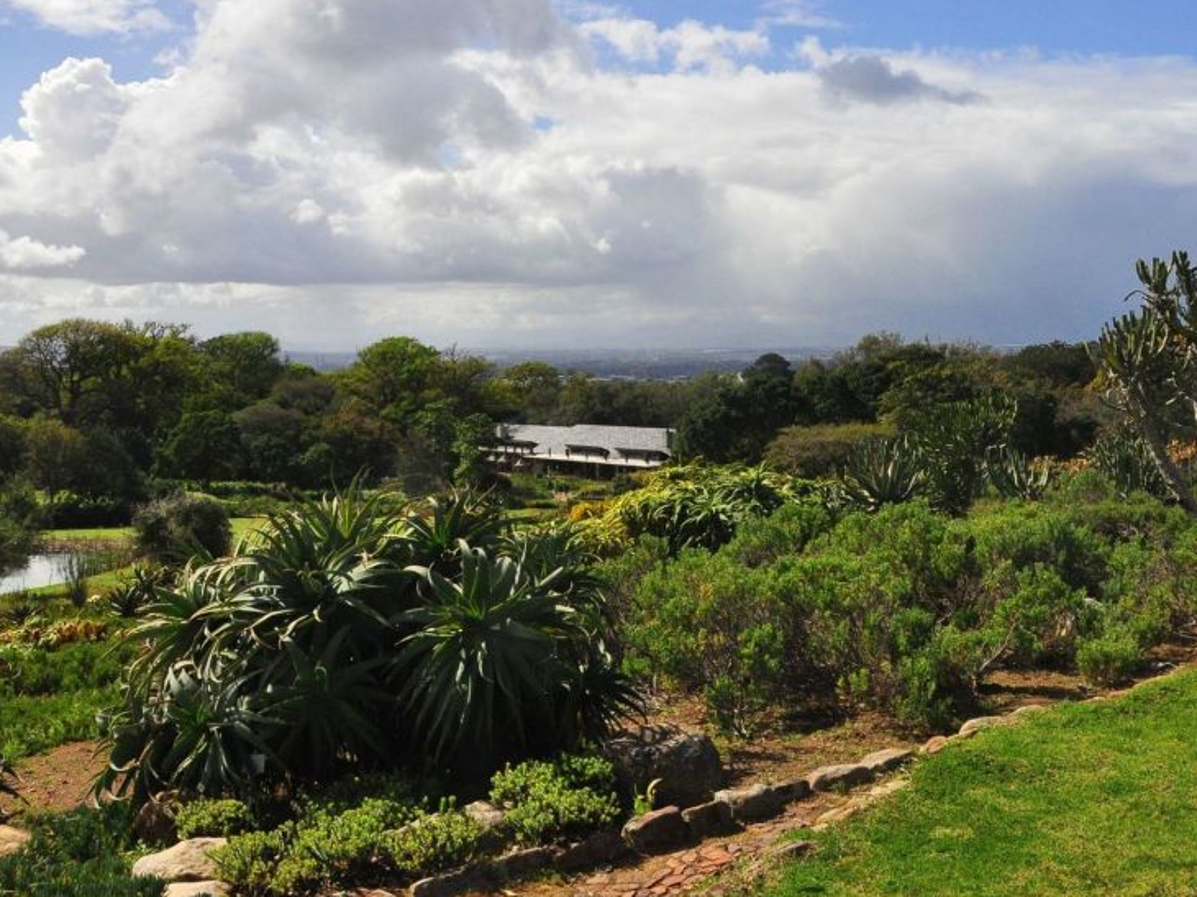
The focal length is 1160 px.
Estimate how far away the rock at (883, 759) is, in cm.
724.6
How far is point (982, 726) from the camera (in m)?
7.996
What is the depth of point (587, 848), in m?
6.016
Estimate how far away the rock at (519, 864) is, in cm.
582.0
